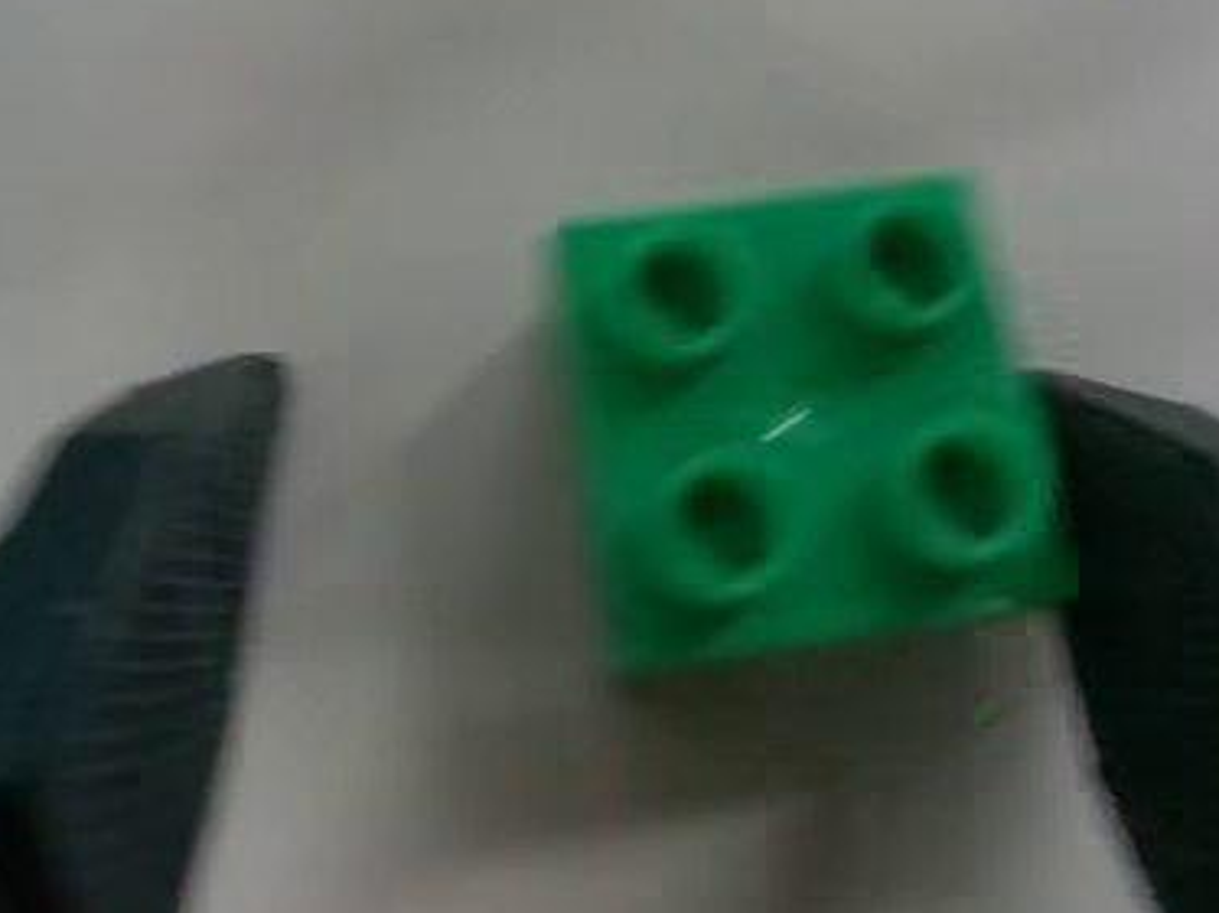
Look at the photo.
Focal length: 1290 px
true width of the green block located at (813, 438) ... 32mm.
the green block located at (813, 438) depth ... 92mm.
